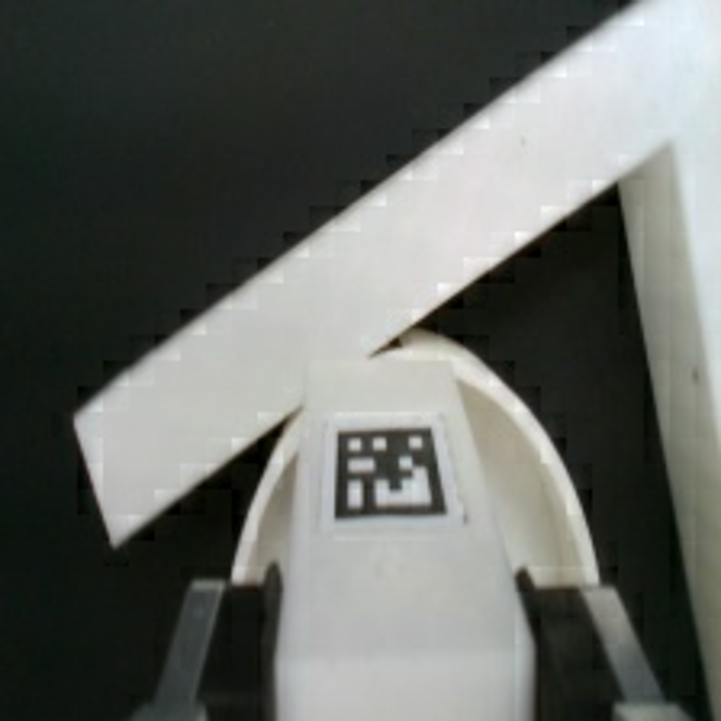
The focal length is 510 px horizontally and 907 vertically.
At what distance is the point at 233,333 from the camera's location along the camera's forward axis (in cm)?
12.5

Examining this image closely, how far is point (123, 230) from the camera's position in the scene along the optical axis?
0.152 meters

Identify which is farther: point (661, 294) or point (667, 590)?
point (667, 590)

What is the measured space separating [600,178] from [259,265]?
95 millimetres

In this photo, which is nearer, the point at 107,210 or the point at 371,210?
the point at 371,210

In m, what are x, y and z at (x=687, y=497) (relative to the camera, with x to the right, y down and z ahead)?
(0.099, 0.025, 0.157)

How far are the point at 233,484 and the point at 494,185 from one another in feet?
0.309

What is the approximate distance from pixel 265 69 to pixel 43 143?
0.216 feet

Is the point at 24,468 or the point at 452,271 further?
the point at 24,468

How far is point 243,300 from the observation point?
0.408 feet

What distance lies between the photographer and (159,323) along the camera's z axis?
0.508ft

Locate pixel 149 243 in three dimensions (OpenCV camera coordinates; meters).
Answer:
(-0.065, -0.019, 0.152)

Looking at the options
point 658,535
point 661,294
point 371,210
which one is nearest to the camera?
point 371,210

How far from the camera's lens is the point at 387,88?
0.493 feet

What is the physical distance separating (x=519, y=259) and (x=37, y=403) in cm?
15.0

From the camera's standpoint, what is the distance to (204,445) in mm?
128

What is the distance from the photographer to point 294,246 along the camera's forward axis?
0.154 metres

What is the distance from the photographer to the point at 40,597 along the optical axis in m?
0.163

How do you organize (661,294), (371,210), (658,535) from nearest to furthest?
1. (371,210)
2. (661,294)
3. (658,535)

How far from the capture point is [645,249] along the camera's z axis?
0.149 meters

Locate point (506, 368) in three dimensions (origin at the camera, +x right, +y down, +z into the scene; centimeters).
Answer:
(4.5, 0.2, 16.1)

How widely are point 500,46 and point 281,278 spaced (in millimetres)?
77

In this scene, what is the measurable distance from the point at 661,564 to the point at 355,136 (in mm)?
128
